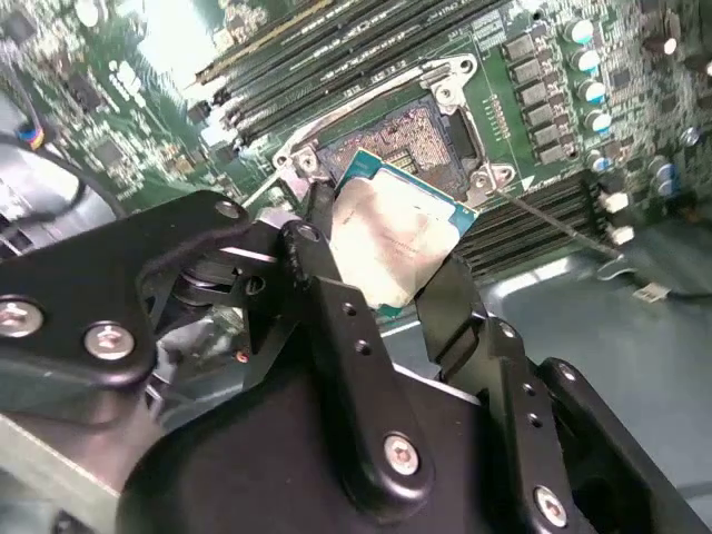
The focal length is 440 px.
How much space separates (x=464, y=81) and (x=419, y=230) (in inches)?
3.40

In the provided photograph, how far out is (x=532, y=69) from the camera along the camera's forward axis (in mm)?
184

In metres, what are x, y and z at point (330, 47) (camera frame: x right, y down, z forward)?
(-0.010, -0.092, 0.186)

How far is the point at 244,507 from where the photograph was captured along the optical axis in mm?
54

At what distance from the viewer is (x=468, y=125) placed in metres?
0.203

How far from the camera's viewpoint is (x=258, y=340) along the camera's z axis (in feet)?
0.360

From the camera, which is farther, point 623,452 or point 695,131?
point 695,131

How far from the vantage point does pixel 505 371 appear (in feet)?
0.330

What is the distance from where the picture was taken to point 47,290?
0.064 m

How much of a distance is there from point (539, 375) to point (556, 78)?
14.0cm

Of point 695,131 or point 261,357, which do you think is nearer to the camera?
point 261,357

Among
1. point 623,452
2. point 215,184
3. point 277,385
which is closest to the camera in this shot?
point 277,385

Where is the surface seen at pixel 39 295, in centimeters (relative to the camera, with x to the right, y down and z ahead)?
(-4.6, 0.5, 6.3)

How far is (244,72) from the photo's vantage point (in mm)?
192

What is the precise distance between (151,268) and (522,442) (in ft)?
0.245

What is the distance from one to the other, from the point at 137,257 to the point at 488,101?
17.1cm

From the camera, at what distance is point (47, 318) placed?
6.1cm
